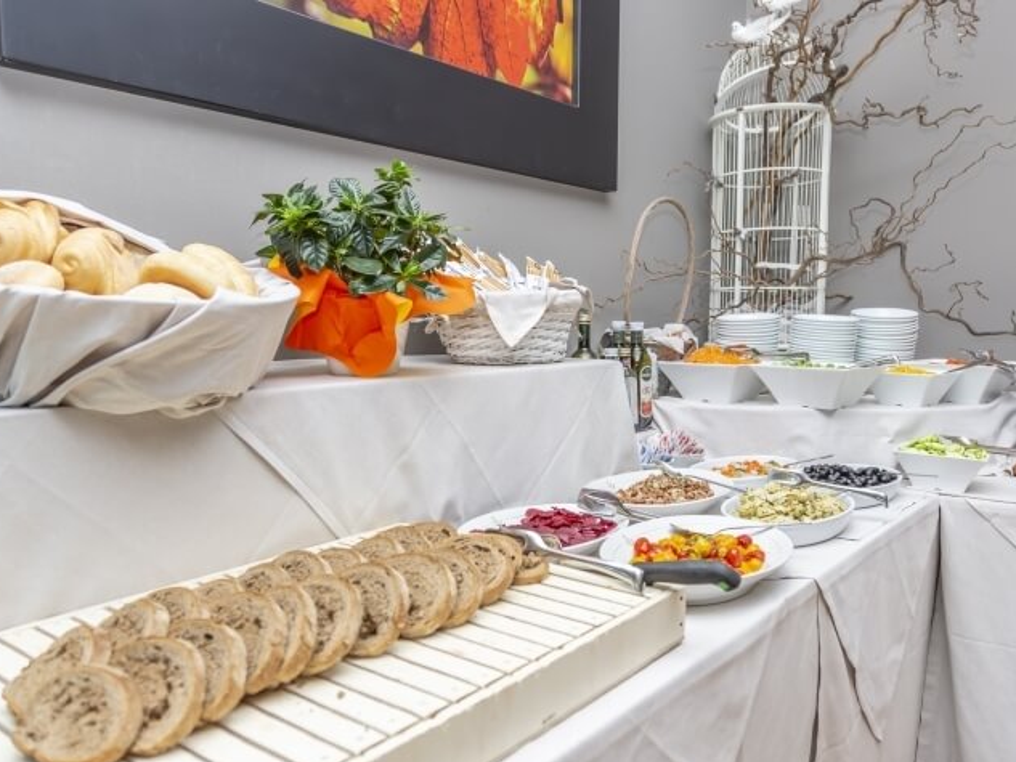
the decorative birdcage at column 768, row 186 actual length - 0.69 metres
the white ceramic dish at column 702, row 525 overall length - 0.24 metres
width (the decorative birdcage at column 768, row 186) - 0.29 metres
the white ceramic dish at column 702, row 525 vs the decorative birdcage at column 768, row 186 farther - the decorative birdcage
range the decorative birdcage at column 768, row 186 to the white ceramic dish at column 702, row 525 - 1.39 metres
